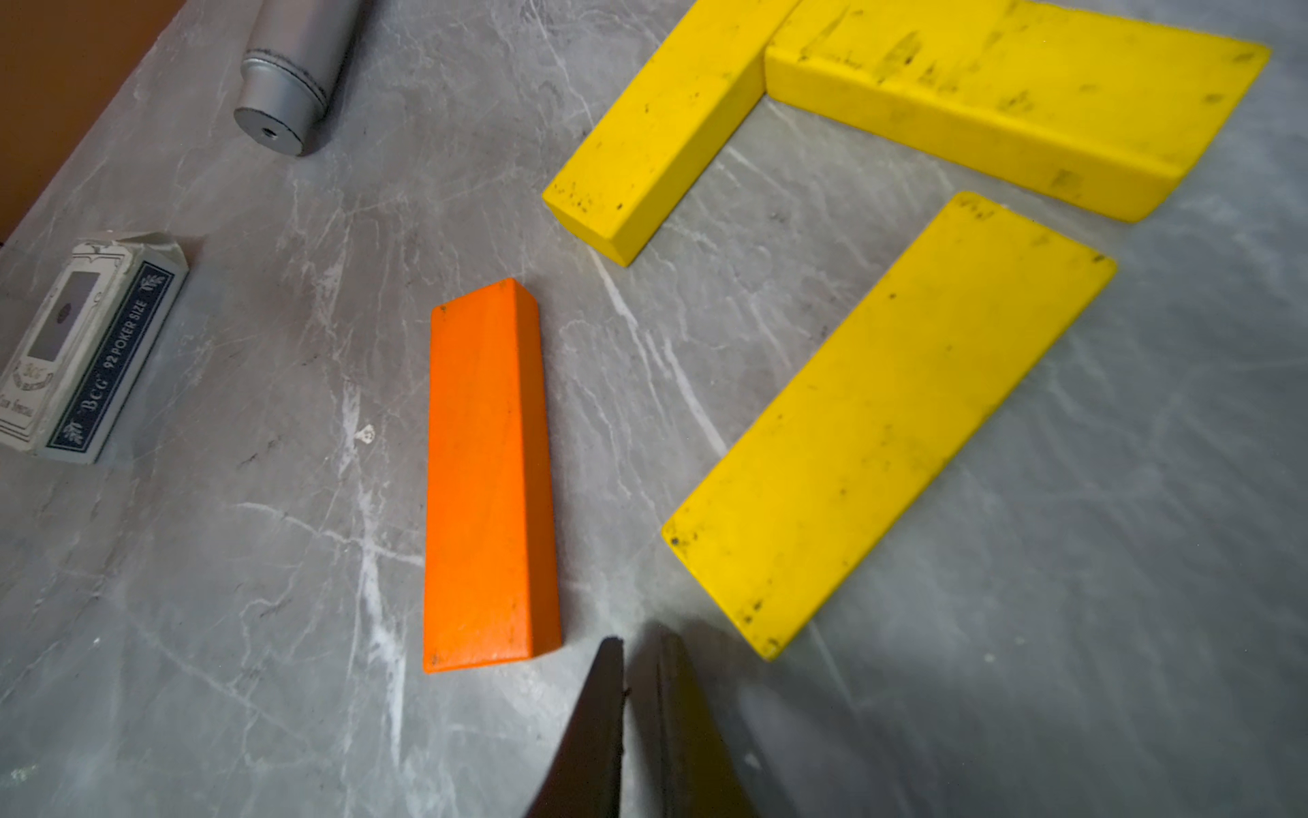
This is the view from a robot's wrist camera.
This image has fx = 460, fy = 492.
How wide must the gripper open to fit around the orange bar located at x=489, y=482? -> 1.2 inches.
How long is the orange bar located at x=489, y=482 in actual size? -> 3.5 inches.
How far is the orange bar located at x=489, y=482 from where the picture was taken? -> 4.4 inches.
